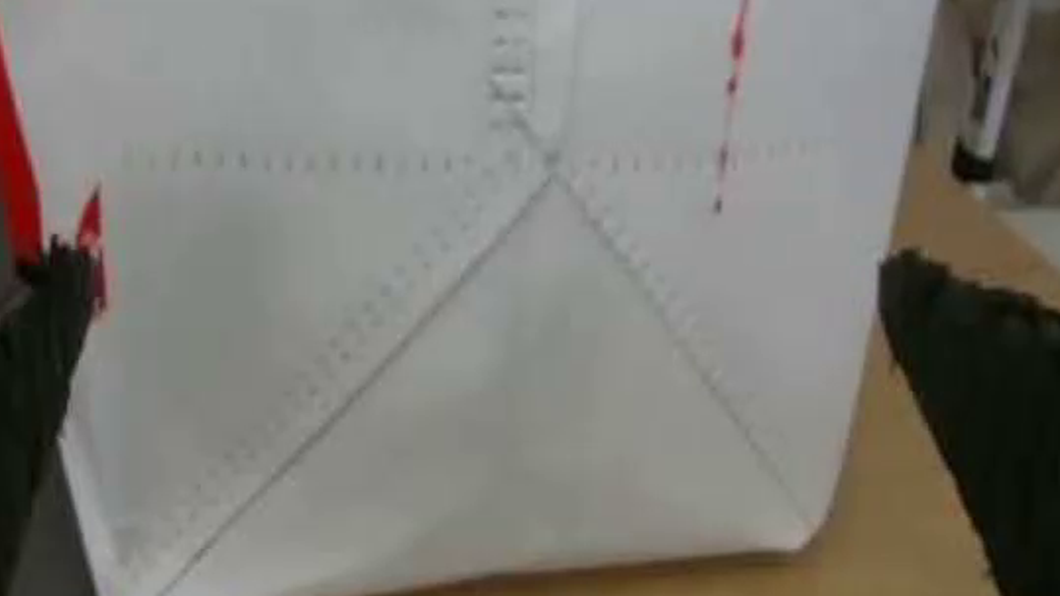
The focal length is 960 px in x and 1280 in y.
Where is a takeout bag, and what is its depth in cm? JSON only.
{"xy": [449, 166], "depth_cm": 21.1}
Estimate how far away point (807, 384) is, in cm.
25.0
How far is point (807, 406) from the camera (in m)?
0.253
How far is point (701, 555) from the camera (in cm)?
26.8
